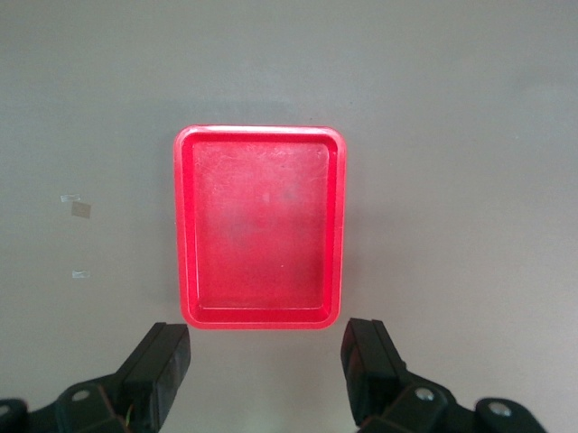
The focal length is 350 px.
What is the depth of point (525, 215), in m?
0.590
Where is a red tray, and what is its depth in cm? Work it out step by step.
Location: (259, 188)
Opposite edges: (260, 126), (260, 328)
Size in pixels = 328 - 126 = 202 px
True size ~ 33.0 cm
Distance from the camera = focal length * true size / size in pixels = 350 * 33.0 / 202 = 57.2 cm
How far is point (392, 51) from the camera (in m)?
0.538
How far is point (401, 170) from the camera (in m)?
0.572
